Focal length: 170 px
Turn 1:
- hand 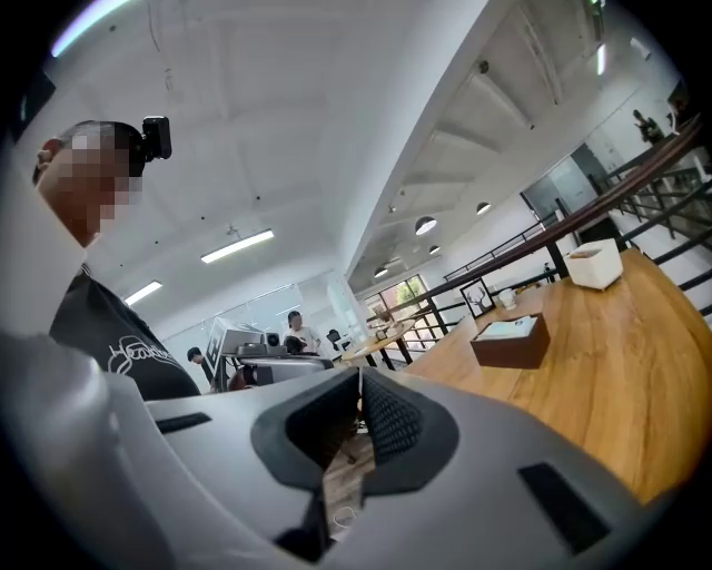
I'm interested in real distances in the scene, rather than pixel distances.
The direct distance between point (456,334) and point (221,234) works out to 4.08 meters.
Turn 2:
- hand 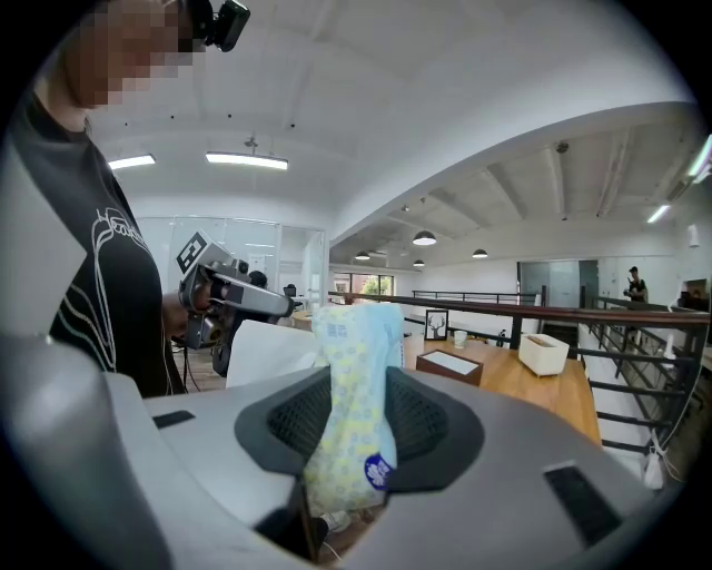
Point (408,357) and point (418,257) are 6.75 meters apart.
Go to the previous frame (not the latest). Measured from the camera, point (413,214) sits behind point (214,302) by 1.99 meters.
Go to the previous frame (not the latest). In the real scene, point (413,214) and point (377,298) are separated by 3.20 meters, point to point.
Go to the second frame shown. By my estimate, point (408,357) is 0.78 meters from the camera.
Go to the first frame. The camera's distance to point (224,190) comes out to 2.18 meters.
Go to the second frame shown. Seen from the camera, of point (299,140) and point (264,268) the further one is point (264,268).
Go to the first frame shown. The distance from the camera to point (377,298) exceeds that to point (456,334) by 5.37 meters.
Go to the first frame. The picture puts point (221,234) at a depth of 2.81 meters.
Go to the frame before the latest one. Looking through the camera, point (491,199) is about 4.46 meters away.
